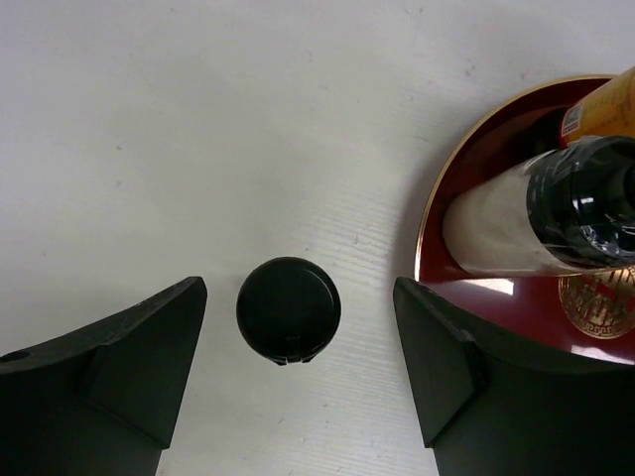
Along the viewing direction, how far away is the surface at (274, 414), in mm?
244 millimeters
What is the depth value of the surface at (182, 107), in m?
0.259 meters
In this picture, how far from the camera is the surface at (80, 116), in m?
0.251 meters
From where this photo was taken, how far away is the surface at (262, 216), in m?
0.257 meters
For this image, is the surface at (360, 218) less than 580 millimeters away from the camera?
yes
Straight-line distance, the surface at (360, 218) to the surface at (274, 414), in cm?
13.9 centimeters
